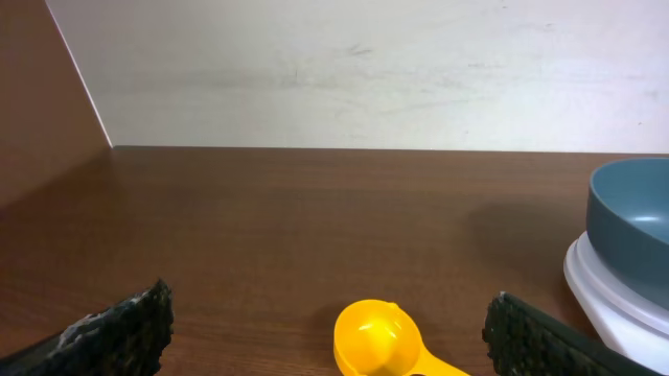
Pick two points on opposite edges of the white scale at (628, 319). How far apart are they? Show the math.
Actual size ~ 4.1 cm
Edges: (598, 333), (636, 292)
Size in pixels = sqrt((636 - 598)**2 + (333 - 292)**2) = 56 px
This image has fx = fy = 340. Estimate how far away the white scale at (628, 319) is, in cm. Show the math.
Distance = focal length * actual size / size in pixels = 340 * 4.1 / 56 = 24.9 cm
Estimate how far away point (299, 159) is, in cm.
60.1
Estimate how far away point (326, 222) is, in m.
0.428
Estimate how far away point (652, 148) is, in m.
0.554
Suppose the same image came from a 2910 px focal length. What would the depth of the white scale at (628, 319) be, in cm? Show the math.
Distance = focal length * actual size / size in pixels = 2910 * 4.1 / 56 = 213.1 cm
